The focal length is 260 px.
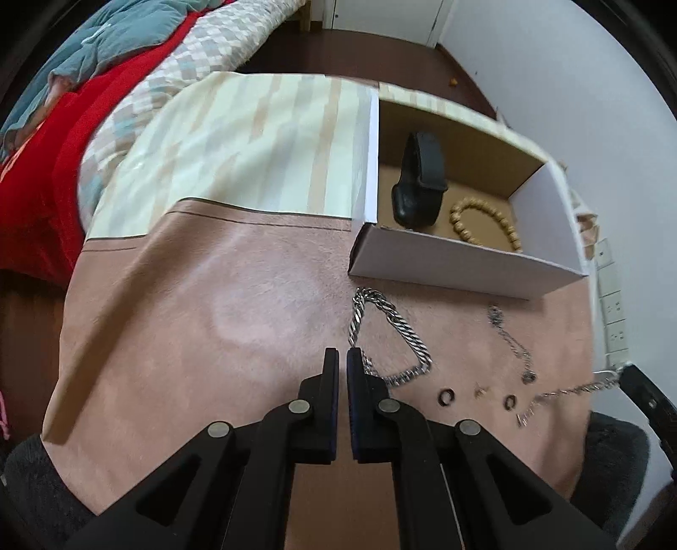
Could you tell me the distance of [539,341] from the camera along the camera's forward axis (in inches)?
7.62

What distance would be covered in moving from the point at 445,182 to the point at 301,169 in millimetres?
120

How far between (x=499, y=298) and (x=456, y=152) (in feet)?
0.452

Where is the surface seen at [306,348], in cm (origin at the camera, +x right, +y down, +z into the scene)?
(-2.3, 4.1, 16.9)

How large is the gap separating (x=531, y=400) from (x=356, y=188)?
25.2cm

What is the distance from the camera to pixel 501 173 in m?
0.207

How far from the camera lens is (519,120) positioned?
80.3 centimetres

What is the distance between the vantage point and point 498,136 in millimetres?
168

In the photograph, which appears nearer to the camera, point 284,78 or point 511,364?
point 511,364

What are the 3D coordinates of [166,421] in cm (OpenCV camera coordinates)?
(-12.5, 9.7, 13.6)

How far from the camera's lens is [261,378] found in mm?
159

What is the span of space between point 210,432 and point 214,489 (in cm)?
1.9

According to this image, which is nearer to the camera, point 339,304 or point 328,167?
point 339,304

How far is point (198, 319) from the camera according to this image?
0.533 feet

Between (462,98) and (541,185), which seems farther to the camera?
(462,98)

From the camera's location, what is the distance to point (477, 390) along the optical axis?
0.173 metres

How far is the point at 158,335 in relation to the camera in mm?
153

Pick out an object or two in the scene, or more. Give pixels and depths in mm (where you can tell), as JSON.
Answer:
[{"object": "thick silver chain bracelet", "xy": [389, 334]}, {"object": "black watch", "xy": [419, 182], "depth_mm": 168}, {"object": "power strip", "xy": [614, 305]}, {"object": "open cardboard box", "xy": [449, 267], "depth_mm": 161}, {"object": "wooden bead bracelet", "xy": [482, 224]}, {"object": "small earring", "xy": [480, 390], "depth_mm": 173}]
